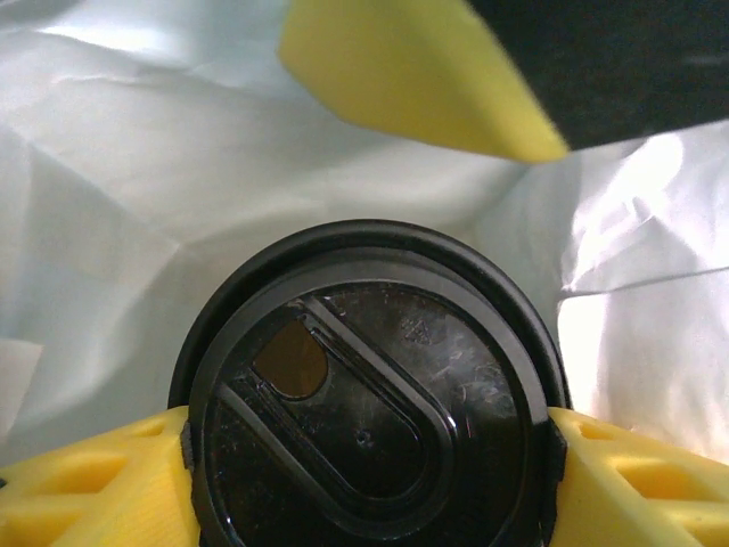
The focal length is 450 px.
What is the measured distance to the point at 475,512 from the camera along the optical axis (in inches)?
3.26

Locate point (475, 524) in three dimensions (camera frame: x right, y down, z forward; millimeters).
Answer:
(21, 47, 83)

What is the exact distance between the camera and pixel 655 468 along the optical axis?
68 millimetres

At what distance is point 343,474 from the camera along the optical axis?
0.276 ft

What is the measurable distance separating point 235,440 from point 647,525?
0.066m

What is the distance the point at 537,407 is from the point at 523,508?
19mm

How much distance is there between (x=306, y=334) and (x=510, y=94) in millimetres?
57

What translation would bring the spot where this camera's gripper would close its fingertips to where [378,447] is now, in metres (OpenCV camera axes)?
(0.001, -0.001, -0.009)

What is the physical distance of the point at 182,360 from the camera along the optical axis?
0.304ft

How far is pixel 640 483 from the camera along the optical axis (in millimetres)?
68

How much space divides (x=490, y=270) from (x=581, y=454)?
3.7cm

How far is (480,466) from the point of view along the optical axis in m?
0.083

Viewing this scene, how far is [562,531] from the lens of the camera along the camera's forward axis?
0.079 metres

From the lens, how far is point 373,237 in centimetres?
9.1

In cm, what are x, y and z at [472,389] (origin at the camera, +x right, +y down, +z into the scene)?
(2.1, 2.2, 8.4)

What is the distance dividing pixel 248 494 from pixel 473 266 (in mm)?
62

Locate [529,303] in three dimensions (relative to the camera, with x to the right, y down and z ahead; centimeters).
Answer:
(3.4, 0.6, 9.2)

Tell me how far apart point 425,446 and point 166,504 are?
4.6 cm

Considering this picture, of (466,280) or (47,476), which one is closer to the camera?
(47,476)

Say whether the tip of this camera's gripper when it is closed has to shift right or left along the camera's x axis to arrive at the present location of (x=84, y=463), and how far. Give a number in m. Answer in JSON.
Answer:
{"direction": "left", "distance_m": 0.046}

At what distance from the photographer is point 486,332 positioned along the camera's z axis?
0.083 meters

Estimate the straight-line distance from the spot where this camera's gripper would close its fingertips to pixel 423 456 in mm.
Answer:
13
